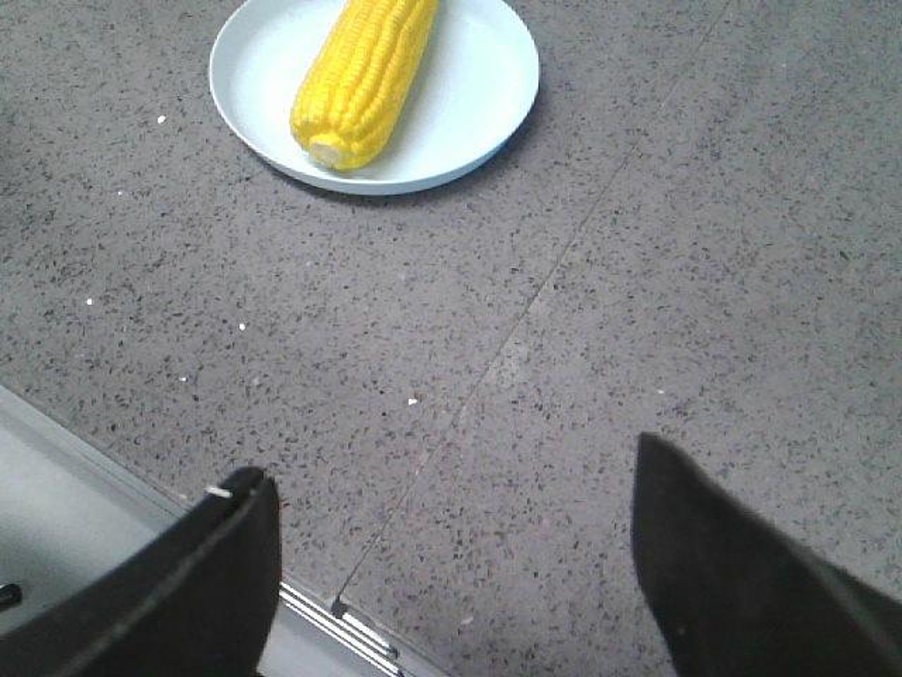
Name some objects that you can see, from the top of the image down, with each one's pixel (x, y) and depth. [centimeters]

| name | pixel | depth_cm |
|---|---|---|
| light blue plate | [478, 76] | 41.4 |
| yellow corn cob | [353, 96] | 34.3 |

